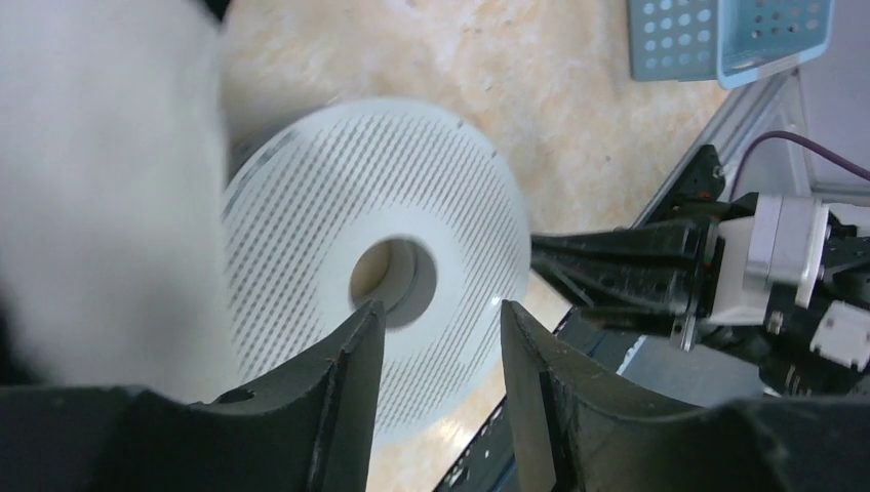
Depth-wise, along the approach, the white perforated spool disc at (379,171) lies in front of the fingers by 9 centimetres.
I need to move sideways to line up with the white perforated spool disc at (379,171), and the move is 3 centimetres left.
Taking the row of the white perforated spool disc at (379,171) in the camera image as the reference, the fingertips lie below it.
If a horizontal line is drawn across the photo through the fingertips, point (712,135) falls above it.
